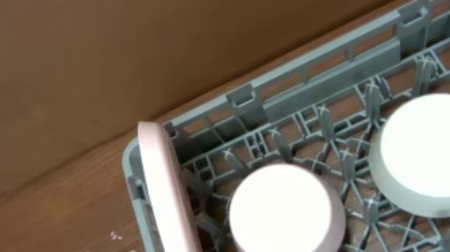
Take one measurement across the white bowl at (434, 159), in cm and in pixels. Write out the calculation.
Actual size ≈ 11.0 cm
Edge pixels: (436, 95), (436, 216)
Apparent size = 216 − 95 = 121 px
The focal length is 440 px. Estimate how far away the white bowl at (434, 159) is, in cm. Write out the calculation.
Depth = focal length × actual size / apparent size = 440 × 11.0 / 121 = 40.0 cm
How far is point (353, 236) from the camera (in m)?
0.461
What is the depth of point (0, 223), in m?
0.659
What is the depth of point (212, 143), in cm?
53.3
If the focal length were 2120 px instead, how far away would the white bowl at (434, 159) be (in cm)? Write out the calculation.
Depth = focal length × actual size / apparent size = 2120 × 11.0 / 121 = 192.7 cm
